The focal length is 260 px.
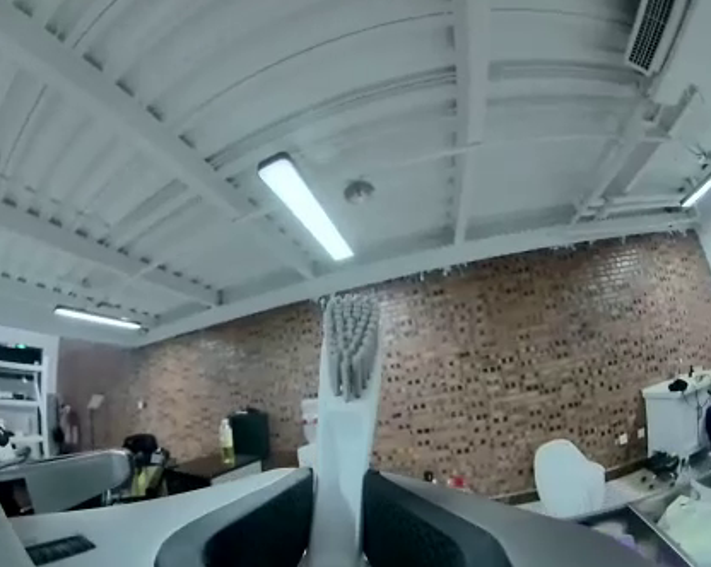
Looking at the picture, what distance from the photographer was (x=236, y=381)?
3.602 metres

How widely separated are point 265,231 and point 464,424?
3.148 m

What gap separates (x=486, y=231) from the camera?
11.177 feet

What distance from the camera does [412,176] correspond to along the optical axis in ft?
8.571

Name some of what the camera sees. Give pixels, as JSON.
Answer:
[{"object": "handle", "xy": [334, 482]}]

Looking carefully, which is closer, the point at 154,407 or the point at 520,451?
the point at 520,451

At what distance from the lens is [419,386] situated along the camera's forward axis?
9.457 feet

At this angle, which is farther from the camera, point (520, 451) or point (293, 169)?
point (520, 451)

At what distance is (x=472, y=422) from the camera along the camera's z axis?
8.495 feet

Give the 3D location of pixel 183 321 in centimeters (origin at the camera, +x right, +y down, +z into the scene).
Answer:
(-331.6, 62.3, 436.7)

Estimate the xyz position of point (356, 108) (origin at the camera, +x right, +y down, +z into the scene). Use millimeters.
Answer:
(26, -1325, 1859)

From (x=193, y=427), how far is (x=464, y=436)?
14.188 ft

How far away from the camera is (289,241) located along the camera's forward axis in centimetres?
328.0

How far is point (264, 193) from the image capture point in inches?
98.29

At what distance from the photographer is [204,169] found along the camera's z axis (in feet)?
6.269

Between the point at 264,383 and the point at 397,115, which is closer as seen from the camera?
the point at 397,115

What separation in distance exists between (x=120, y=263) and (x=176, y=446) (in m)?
3.452

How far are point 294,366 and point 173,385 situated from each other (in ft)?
9.125
